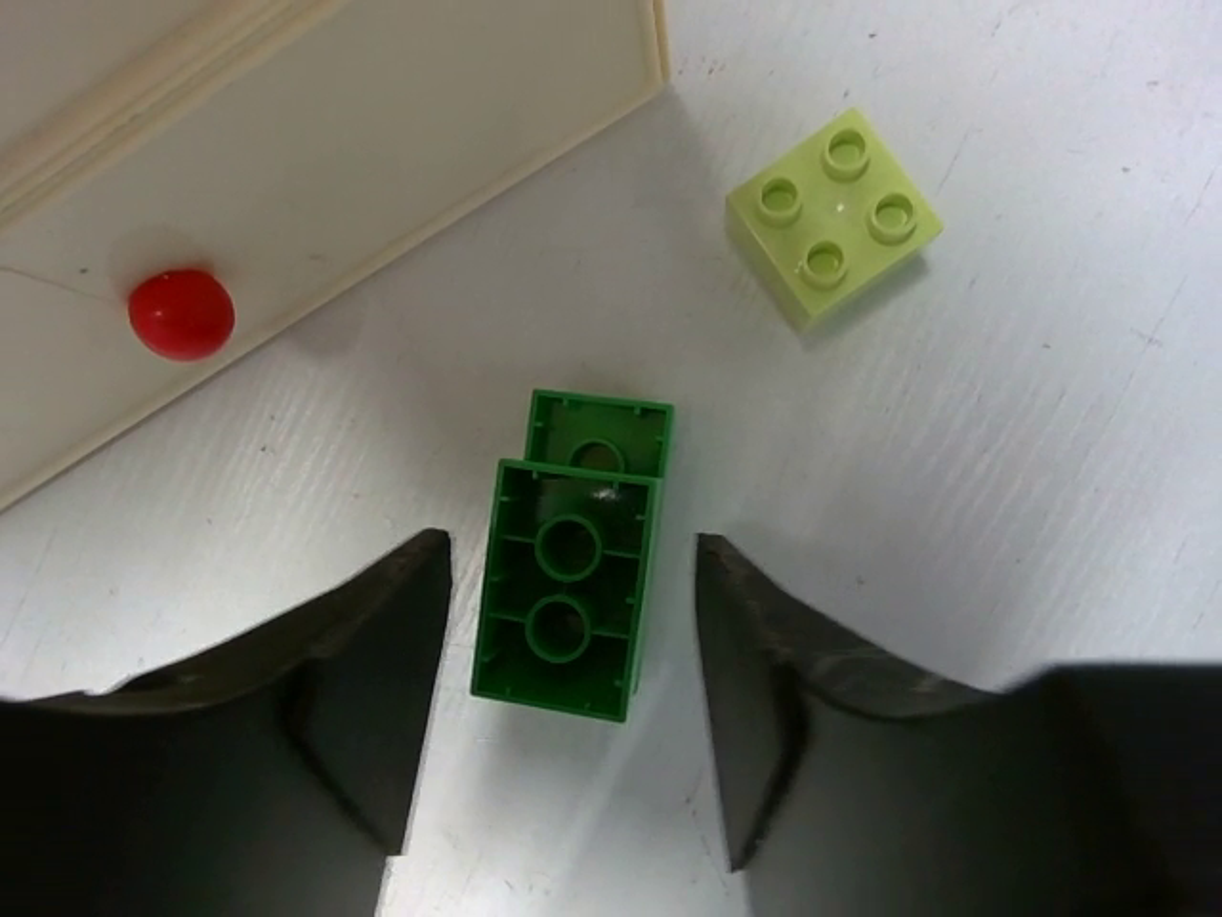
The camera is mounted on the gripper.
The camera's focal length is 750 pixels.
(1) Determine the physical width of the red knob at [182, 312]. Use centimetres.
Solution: 1.9 centimetres
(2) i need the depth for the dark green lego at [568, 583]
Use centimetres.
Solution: 15.0 centimetres
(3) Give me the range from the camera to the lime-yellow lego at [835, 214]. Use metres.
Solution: 0.151 metres
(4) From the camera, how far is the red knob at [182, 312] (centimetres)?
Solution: 14.7 centimetres
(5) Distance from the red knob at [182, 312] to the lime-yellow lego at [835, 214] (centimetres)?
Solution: 13.2 centimetres
